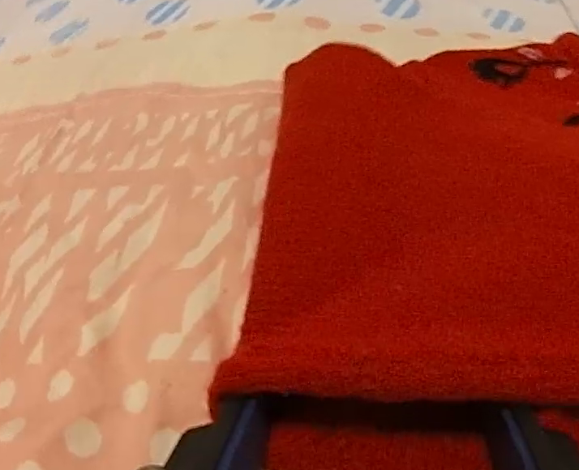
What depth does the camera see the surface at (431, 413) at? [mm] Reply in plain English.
Around 104 millimetres.
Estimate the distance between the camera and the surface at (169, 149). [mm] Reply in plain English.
Somewhere near 196 millimetres.
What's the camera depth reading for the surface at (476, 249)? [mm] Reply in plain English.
Roughly 120 millimetres.
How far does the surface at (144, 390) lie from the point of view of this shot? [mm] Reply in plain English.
Approximately 122 millimetres.
